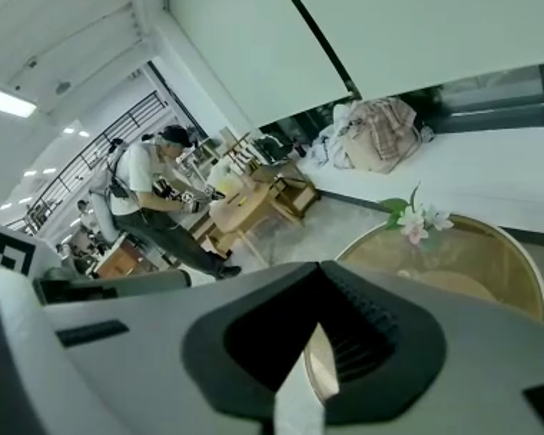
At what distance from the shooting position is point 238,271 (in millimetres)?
2125

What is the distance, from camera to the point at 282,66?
1.176 m

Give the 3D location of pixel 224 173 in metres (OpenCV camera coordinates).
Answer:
(-0.472, -0.407, 2.096)

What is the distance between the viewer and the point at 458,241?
506mm

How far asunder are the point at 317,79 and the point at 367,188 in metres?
0.719

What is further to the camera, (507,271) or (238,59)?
(238,59)

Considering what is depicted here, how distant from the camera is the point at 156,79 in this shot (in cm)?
447.2

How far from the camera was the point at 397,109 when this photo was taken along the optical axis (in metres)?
0.753

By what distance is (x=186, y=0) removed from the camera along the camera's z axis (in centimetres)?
135.1

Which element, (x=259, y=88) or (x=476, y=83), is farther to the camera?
(x=259, y=88)

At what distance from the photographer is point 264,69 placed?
1.364 m

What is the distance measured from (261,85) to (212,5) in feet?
2.503

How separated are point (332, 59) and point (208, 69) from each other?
192.5 cm

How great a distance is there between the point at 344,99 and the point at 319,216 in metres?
0.985

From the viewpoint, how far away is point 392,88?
72.4 centimetres

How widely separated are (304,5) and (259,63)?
72.6cm

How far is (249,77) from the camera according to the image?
1641 mm

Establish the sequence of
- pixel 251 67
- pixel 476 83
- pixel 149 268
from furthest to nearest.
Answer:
pixel 149 268, pixel 251 67, pixel 476 83

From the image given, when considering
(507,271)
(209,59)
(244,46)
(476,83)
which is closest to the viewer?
(507,271)

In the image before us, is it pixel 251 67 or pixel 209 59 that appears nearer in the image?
pixel 251 67

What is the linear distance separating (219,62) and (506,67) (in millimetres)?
2314

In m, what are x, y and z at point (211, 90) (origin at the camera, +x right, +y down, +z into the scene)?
(-0.776, -1.428, 2.262)

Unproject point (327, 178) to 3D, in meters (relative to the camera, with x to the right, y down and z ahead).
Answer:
(0.406, -0.285, 1.558)
